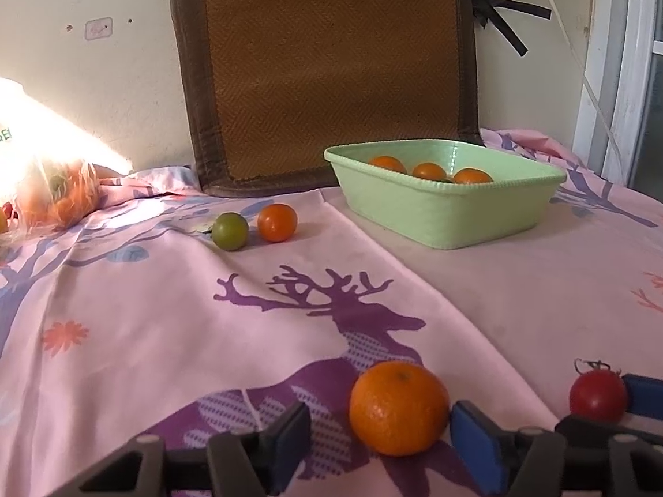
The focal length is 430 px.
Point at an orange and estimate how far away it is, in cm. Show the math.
Location: (400, 405)
Opposite edges: (399, 361), (399, 456)
Size in the image = 456 - 361 = 95 px
Physical size ~ 3.5 cm
Depth = focal length * physical size / size in the image = 430 * 3.5 / 95 = 15.8 cm
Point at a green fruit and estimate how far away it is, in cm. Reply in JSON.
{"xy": [230, 228], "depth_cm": 28.2}
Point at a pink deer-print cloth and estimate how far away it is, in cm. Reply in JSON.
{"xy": [111, 329], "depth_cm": 20.6}
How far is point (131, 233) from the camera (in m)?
0.319
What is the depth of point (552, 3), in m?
0.405
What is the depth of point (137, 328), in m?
0.209
